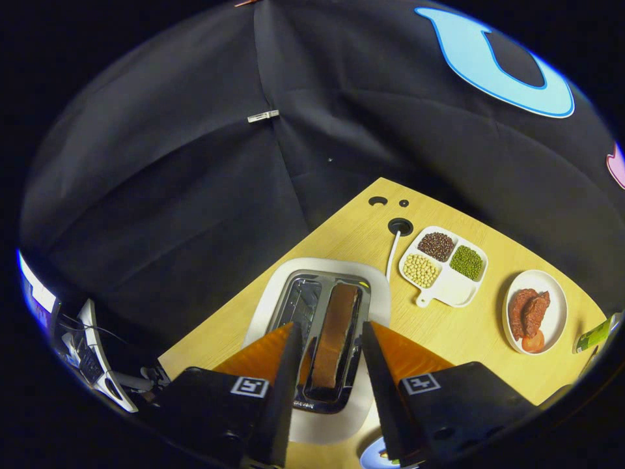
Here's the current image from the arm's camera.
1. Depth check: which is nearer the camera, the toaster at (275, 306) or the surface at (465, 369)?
the surface at (465, 369)
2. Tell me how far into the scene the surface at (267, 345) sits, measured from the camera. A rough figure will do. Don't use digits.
four inches
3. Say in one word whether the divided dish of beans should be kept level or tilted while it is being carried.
Level
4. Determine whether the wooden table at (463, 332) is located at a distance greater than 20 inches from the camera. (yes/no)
no
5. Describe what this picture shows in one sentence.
A gripper reaches over a light wooden table holding a toaster with a brown slice in one slot, a divided white dish of beans and a white bowl of reddish-brown food, with black cloth behind.
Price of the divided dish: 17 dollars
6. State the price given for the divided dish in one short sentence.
The divided dish costs 17 dollars.
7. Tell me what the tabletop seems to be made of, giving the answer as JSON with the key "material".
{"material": "wood"}
